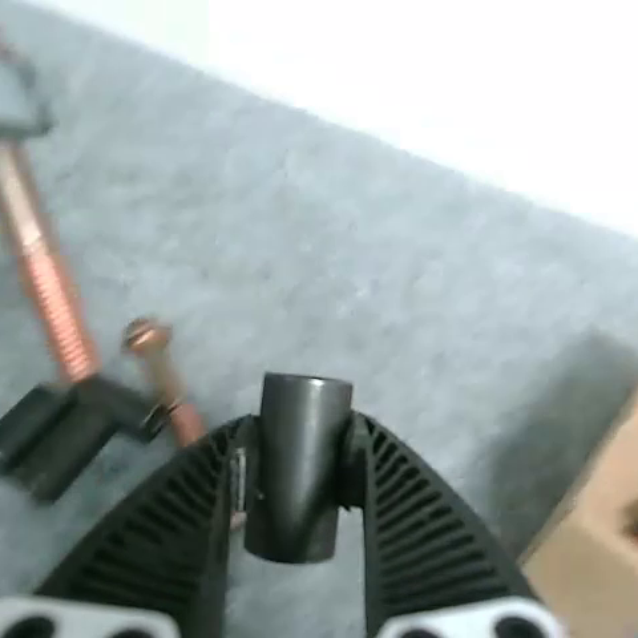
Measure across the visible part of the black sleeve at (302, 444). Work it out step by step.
Actual span ≈ 3.7 cm
Edges: (288, 563), (311, 377)
Span in the image = sqrt((311 - 288)^2 + (563 - 377)^2) = 187 px
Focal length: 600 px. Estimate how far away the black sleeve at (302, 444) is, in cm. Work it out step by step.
Depth = focal length * actual span / span in the image = 600 * 3.7 / 187 = 11.9 cm
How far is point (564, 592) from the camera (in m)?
0.19
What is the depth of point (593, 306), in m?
0.34
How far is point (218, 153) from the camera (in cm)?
40.0
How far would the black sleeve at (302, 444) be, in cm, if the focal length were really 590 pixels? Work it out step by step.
Depth = focal length * actual span / span in the image = 590 * 3.7 / 187 = 11.7 cm
